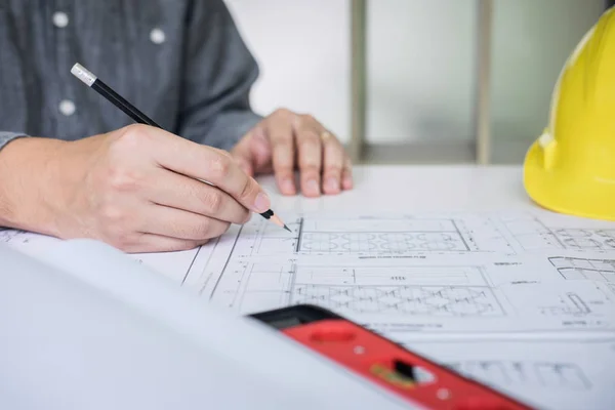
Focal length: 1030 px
* **the pencil held in hand located at (136, 115) or the spot at pixel (167, 327) farther away:** pencil held in hand located at (136, 115)
* **the spot at pixel (198, 167) range from camera (mm):** 586
* **camera depth of the spot at pixel (208, 19) (mm):** 918
* **the spot at pixel (154, 153) observed depth (mm):** 584
* **the pencil held in hand located at (136, 115) → the spot at pixel (154, 153) length (mm):** 56
